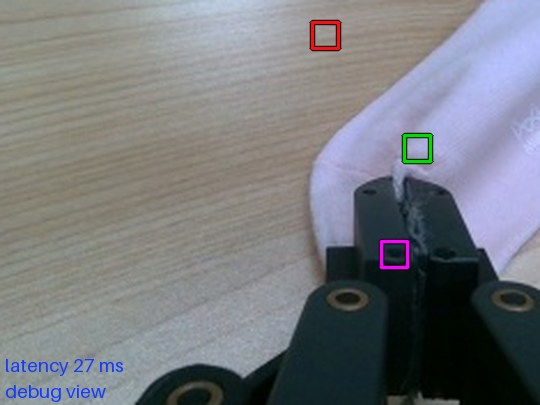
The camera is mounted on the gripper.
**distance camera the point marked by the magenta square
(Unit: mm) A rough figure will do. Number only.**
79

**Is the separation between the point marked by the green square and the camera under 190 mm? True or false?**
true

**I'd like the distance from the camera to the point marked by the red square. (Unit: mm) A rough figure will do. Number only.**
147

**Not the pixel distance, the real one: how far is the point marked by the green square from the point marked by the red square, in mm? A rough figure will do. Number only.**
57

